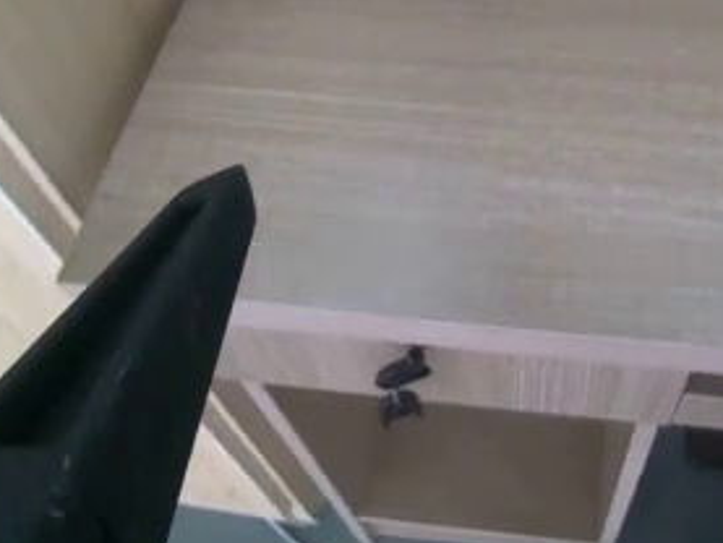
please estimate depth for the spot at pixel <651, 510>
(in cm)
Approximately 98.4 cm.
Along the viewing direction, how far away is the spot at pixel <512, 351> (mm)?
The depth is 383 mm.
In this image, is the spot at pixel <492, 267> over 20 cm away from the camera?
yep
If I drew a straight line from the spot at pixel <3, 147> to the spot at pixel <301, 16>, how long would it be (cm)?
16.6 cm or so.
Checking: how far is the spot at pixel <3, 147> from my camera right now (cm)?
Around 42.1 cm.
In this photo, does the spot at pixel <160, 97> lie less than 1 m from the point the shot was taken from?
yep
